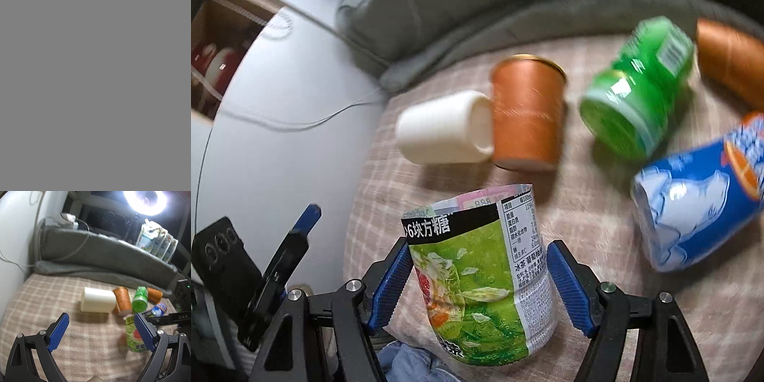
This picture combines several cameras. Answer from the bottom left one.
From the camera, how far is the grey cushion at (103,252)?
38.9 centimeters
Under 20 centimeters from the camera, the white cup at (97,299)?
no
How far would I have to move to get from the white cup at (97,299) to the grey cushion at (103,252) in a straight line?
23.9 centimeters
